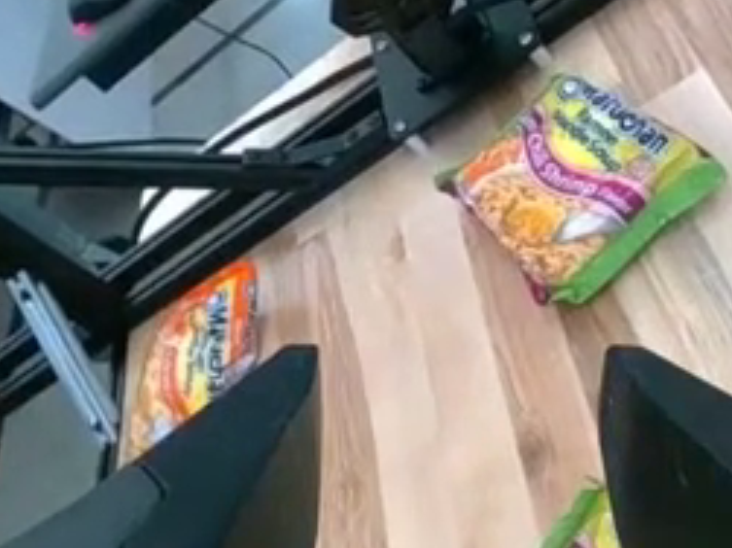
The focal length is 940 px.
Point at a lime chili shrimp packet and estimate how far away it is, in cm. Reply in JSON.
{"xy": [587, 176], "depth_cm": 52.2}
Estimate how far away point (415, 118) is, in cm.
67.4
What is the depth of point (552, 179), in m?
0.538
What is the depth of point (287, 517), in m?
0.087
